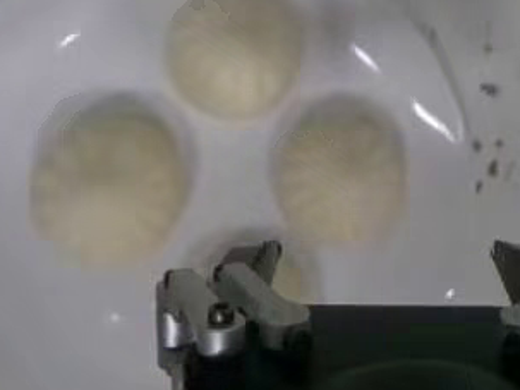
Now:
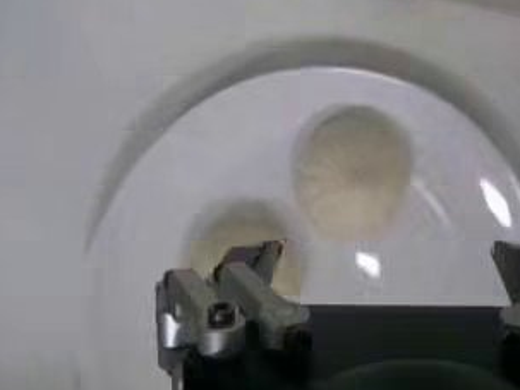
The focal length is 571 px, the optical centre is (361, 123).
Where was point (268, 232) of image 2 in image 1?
[144, 128]
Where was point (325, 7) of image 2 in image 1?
out of view
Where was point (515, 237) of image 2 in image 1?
[431, 111]
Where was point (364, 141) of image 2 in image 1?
[247, 16]
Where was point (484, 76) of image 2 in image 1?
out of view
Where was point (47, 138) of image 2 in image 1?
out of view
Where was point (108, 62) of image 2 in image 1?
out of view
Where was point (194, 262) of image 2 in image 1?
[53, 169]
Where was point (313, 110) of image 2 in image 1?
out of view
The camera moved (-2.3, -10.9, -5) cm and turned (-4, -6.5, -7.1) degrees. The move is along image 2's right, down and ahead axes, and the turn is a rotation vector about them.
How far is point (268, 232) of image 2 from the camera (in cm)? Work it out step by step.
Match in image 1: (144, 128)
Lens distortion: small
Corrected for the turn = (144, 128) rotated by (4, 6.5, 7.1) degrees = (218, 67)
Shift in y = 67 - 232 = -165 px
Pixels from centre = 67 - 123 = -56 px
Depth = (focal length * move down - pixels from centre * move ahead) / shift = (571 * (-10.9) - (-56) * (-5)) / (-165) = (-6223.9 - 280) / (-165) = -6503.9 / (-165) = 39.4 cm
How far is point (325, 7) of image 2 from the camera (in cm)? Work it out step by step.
Match in image 1: out of view, so can't triangulate
Estimated depth ~ 41.1 cm
